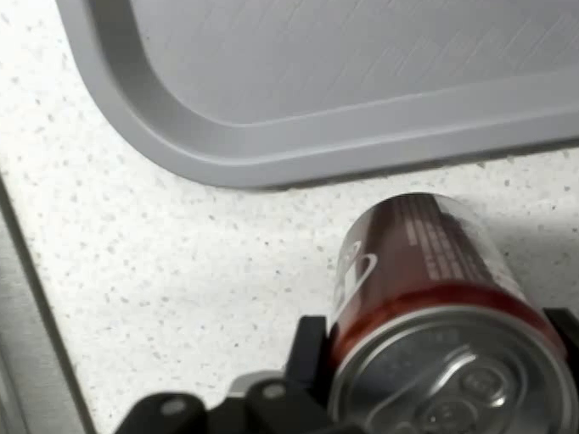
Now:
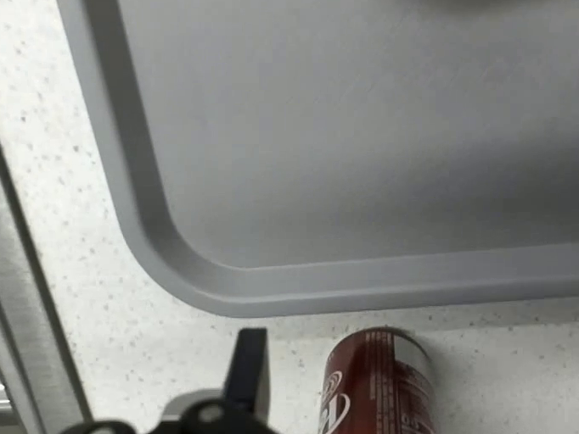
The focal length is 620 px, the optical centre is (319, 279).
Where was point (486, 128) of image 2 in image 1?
out of view
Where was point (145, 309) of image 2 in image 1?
[123, 198]
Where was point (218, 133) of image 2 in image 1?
out of view
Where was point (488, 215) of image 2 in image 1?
out of view
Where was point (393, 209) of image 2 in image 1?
[444, 14]
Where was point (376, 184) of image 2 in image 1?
out of view
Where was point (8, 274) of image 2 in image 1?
out of view
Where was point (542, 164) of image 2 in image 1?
out of view
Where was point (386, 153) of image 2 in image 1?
out of view
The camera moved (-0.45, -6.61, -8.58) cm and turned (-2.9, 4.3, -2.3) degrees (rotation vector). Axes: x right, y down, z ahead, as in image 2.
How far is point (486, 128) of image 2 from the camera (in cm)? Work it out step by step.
Match in image 1: out of view, so can't triangulate
Depth ~ 27.4 cm
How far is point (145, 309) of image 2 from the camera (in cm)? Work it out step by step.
Match in image 1: (123, 198)
Lens distortion: small
Without the rotation = (123, 198) rotated by (2.9, -4.3, 2.3) degrees = (73, 154)
Disparity in y = 154 - 309 = -155 px
Pixels from centre = 154 - 279 = -125 px
Depth = (focal length * move down - pixels from centre * move ahead) / disparity = (620 * (-6.61) - (-125) * (-8.58)) / (-155) = (-4098.2 - 1072.5) / (-155) = -5170.7 / (-155) = 33.4 cm
